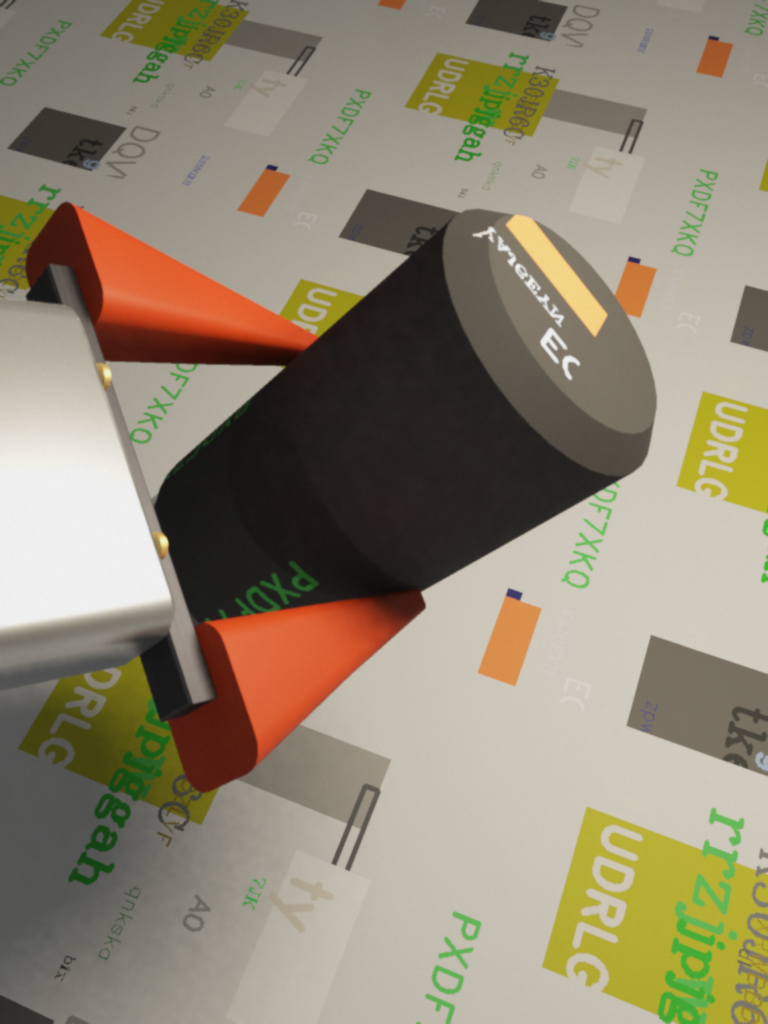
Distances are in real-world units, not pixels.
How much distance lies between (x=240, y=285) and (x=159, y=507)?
0.28m

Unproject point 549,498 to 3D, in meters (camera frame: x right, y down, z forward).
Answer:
(0.032, -0.003, 0.186)

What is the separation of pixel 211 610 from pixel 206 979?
0.16 metres

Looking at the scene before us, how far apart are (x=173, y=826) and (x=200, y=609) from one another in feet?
0.50

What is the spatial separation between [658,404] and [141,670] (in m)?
0.26

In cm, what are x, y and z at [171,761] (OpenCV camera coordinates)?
(-8.0, 9.4, 36.0)

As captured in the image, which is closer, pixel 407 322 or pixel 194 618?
pixel 407 322

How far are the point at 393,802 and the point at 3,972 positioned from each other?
5.64 inches

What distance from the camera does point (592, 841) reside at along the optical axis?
0.34 metres

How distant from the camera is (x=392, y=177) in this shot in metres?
0.53

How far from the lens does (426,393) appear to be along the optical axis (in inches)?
6.96

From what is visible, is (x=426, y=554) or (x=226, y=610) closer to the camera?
(x=426, y=554)

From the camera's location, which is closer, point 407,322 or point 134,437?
point 407,322

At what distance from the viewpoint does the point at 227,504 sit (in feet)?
0.71

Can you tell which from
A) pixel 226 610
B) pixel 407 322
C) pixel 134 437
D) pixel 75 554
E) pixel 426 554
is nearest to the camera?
pixel 75 554

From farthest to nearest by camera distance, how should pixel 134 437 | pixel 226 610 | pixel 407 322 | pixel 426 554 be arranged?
pixel 134 437 → pixel 226 610 → pixel 426 554 → pixel 407 322

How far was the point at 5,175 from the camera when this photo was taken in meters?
0.54

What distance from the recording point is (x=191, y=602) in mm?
231

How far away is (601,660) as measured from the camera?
37.8cm

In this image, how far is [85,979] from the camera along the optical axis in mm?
321

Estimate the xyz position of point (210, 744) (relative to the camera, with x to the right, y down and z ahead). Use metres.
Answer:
(-0.030, 0.041, 0.168)

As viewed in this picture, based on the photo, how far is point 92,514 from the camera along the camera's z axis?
15.6 centimetres

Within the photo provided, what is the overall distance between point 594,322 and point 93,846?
10.34 inches
